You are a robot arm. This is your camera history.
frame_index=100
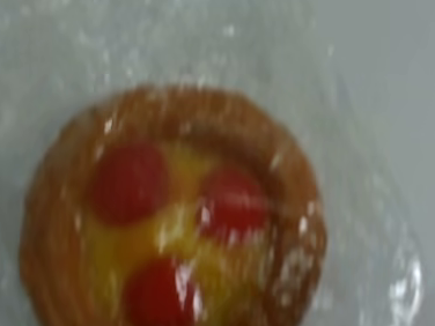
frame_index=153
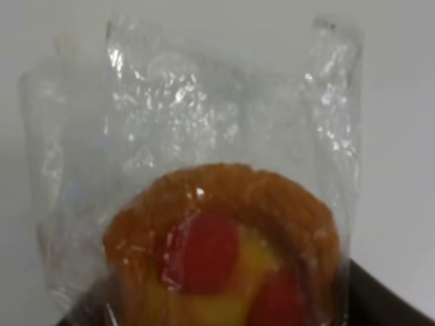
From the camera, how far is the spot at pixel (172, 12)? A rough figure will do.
Approximately 6 in.
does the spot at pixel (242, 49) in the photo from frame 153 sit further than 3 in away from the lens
Yes.
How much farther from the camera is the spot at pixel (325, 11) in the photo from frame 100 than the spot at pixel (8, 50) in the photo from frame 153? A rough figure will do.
2 in.
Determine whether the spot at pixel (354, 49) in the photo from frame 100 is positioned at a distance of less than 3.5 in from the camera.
No.
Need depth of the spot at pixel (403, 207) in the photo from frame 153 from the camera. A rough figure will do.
Approximately 6 in.
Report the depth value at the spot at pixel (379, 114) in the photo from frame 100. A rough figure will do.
Approximately 7 in.
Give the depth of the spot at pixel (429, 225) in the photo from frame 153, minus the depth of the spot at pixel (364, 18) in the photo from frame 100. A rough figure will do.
-2 in.
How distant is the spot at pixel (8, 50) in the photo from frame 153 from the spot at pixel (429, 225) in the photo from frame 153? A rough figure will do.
Approximately 6 in.
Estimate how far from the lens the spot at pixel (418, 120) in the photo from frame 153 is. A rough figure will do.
Approximately 6 in.
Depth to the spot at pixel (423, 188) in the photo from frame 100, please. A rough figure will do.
Approximately 7 in.
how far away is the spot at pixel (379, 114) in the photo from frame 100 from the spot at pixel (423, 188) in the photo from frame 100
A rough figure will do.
Approximately 1 in.
